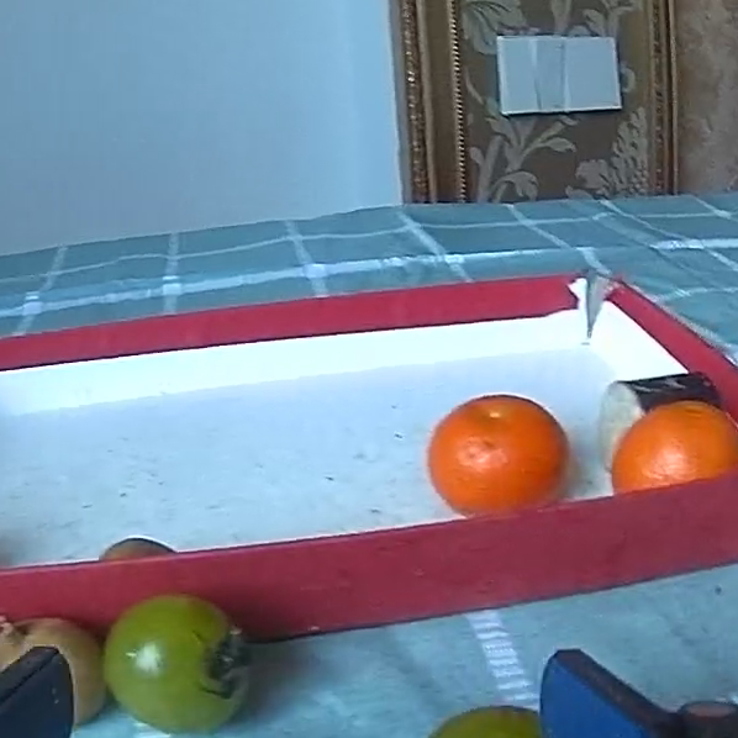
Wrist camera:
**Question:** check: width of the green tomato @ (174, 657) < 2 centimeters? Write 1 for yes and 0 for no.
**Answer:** 0

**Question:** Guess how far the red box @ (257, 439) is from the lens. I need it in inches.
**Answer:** 13.9 inches

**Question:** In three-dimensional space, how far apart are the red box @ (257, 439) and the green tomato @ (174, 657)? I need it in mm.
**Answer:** 160 millimeters

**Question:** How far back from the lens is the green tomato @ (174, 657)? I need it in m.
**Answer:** 0.201 meters

